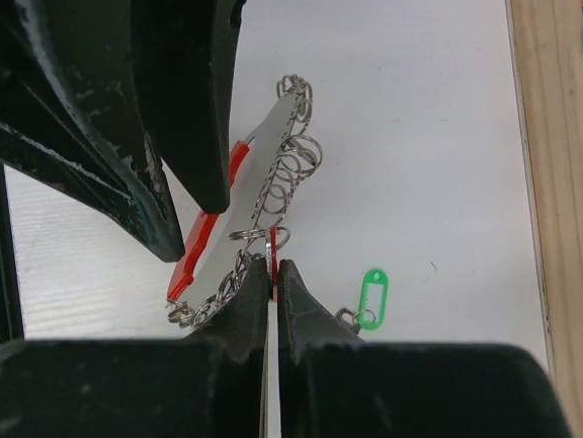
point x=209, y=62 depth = 11.2 centimeters.
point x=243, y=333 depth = 8.0 centimeters.
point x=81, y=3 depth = 6.1 centimeters.
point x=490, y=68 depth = 34.6 centimeters.
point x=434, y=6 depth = 32.8 centimeters.
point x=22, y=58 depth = 9.1 centimeters.
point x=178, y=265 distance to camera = 26.6 centimeters.
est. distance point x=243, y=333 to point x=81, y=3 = 6.5 centimeters.
